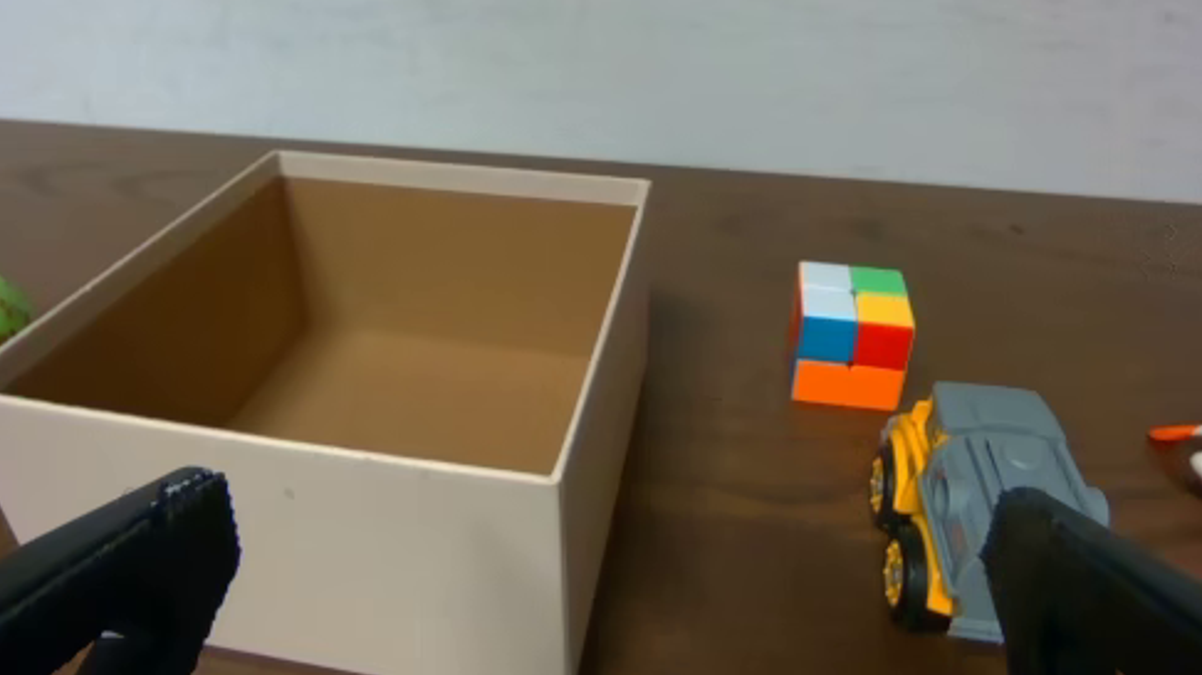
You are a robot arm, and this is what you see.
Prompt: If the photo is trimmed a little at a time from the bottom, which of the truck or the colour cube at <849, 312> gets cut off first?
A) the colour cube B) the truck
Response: B) the truck

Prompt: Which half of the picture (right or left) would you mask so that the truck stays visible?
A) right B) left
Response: B) left

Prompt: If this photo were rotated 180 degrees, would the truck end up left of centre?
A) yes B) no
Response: A) yes

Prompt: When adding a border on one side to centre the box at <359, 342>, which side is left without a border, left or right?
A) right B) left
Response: A) right

